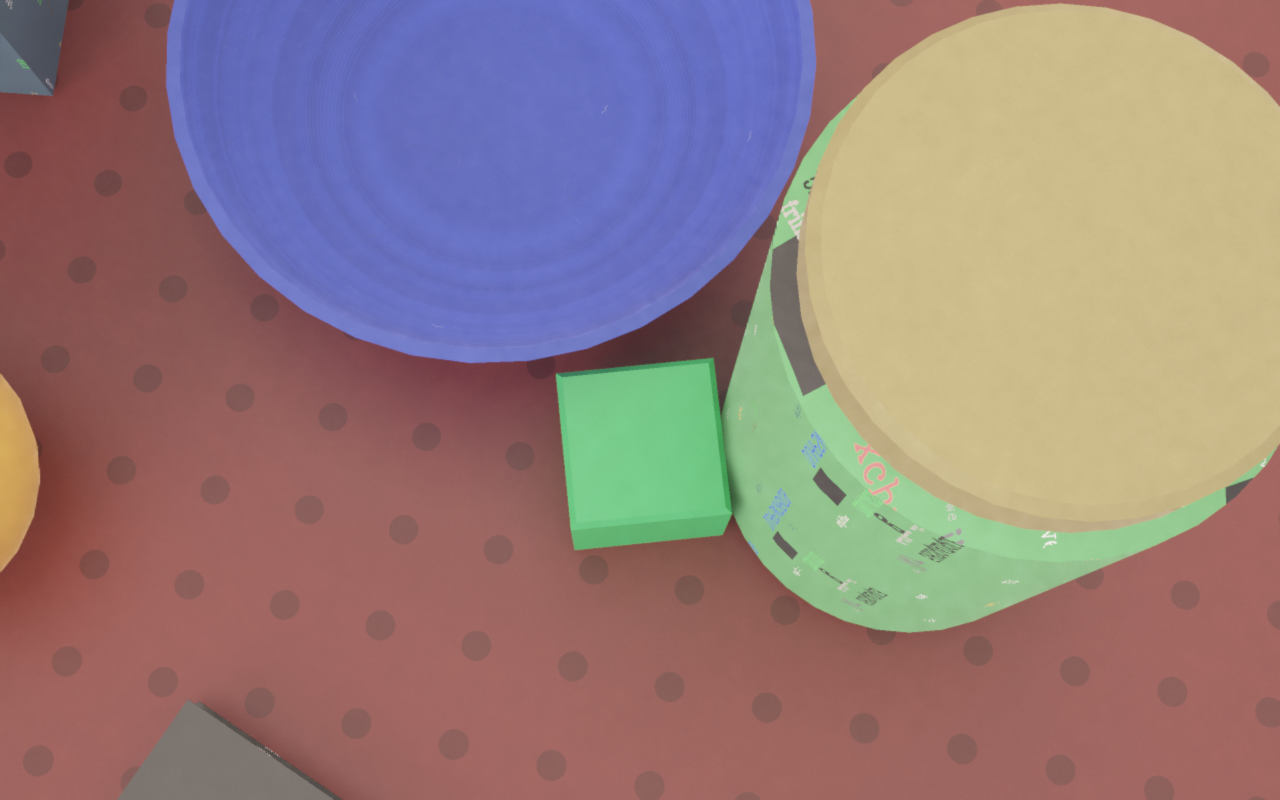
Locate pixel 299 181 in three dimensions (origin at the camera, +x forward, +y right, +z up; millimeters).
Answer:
(381, -80, 51)

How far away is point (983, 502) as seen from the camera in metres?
0.23

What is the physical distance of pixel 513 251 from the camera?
38.7 cm

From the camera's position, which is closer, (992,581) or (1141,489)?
(1141,489)

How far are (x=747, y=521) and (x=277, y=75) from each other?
0.15m

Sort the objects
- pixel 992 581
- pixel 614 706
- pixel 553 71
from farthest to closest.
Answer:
pixel 553 71 > pixel 614 706 > pixel 992 581

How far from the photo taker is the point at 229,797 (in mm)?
353

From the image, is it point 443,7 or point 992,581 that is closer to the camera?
point 992,581

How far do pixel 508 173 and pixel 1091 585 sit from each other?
168 millimetres

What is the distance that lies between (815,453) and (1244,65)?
0.21 metres

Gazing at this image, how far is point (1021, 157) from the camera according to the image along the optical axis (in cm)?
23.6

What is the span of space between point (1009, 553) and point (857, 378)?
3.8 cm

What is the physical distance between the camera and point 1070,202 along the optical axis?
0.771 ft

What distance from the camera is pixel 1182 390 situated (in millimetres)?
229

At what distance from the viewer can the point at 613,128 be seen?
0.40 metres

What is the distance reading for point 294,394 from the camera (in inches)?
15.09

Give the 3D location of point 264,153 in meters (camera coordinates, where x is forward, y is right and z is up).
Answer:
(0.377, -0.087, 0.057)
